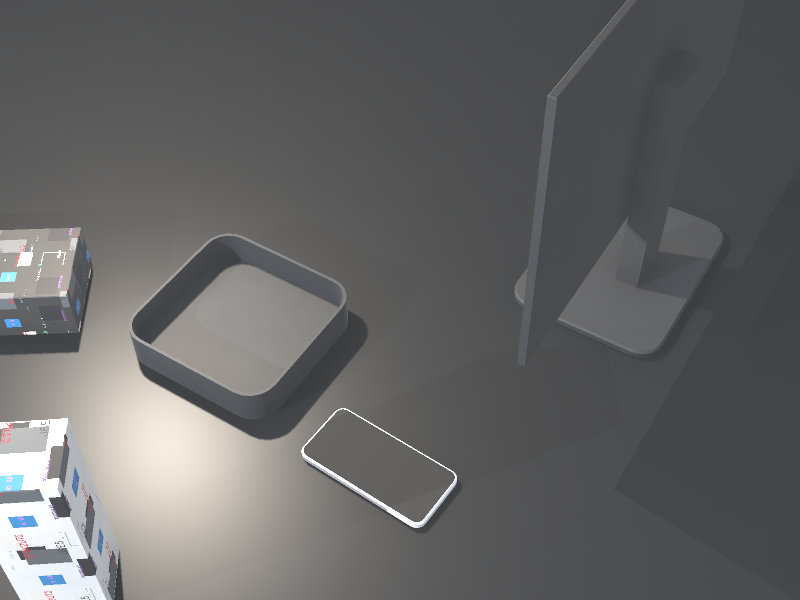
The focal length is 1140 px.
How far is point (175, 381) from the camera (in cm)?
116.6
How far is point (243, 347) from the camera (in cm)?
119.2
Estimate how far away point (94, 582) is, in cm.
95.5
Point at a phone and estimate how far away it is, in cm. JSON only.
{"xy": [380, 467], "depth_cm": 108.8}
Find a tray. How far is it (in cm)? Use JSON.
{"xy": [240, 325], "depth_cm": 121.2}
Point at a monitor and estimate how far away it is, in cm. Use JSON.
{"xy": [622, 175], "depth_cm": 108.1}
